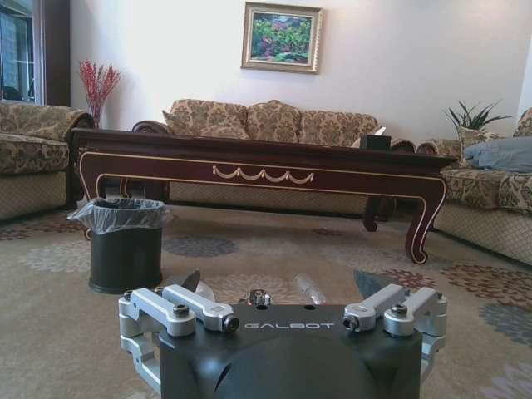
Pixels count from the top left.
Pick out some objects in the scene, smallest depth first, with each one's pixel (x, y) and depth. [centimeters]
- black trash can: [126, 234], 95.4 cm
- clear plastic bottle: [303, 282], 105.0 cm
- dark wooden coffee table: [103, 155], 144.7 cm
- floral cushion: [515, 189], 150.9 cm
- floral cushion: [19, 154], 155.2 cm
- black tissue box: [367, 141], 160.5 cm
- floral sofa: [36, 169], 170.7 cm
- floral sofa: [487, 209], 172.6 cm
- floral cushion: [476, 188], 176.7 cm
- blue pillow: [514, 154], 183.3 cm
- floral cushion: [48, 122], 200.2 cm
- floral cushion: [468, 137], 219.9 cm
- floral cushion: [524, 125], 226.8 cm
- floral cushion: [229, 128], 301.9 cm
- floral cushion: [197, 115], 314.2 cm
- floral cushion: [317, 127], 314.6 cm
- floral cushion: [272, 120], 316.6 cm
- floral sofa: [274, 120], 316.8 cm
- red branches in vase: [98, 81], 328.9 cm
- framed painting: [277, 37], 334.1 cm

